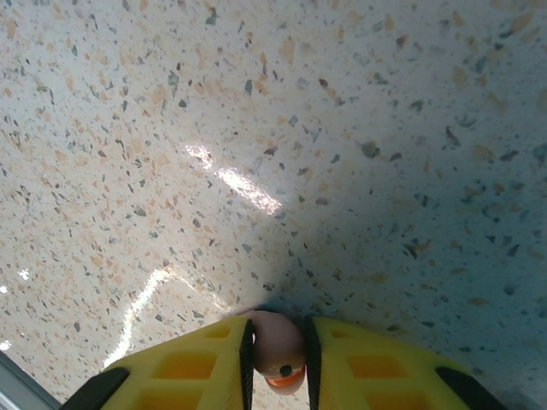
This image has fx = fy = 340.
Which one is deeper in the image, the point at (10, 172) or the point at (124, 166)? Between the point at (124, 166) and the point at (10, 172), the greater distance from the camera belongs to the point at (10, 172).
The point at (103, 300) is further than the small salmon-pink earbud at (278, 348) by how much? [cm] The point at (103, 300) is more remote from the camera than the small salmon-pink earbud at (278, 348) by 4.1 cm.
the camera and the point at (439, 254) less than 5.4 cm apart? No.
